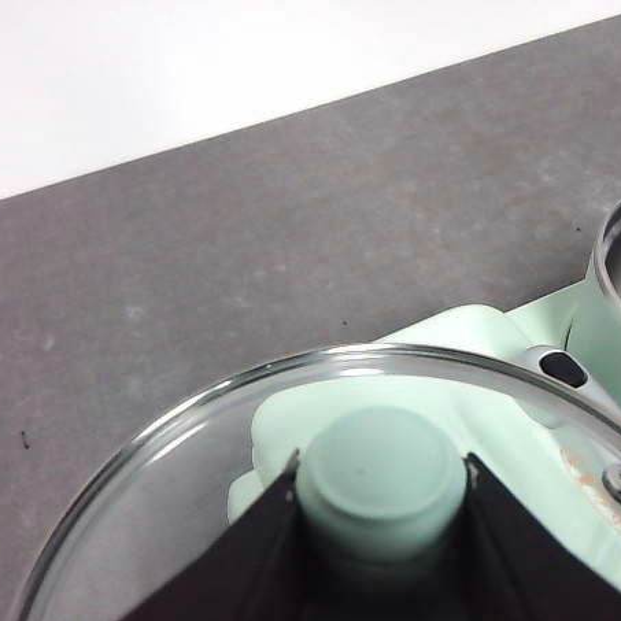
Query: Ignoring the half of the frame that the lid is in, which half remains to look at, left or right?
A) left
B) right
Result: A
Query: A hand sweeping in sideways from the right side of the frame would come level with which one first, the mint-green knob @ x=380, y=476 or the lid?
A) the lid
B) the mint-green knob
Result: A
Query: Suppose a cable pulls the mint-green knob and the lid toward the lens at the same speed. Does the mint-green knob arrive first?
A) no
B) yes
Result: B
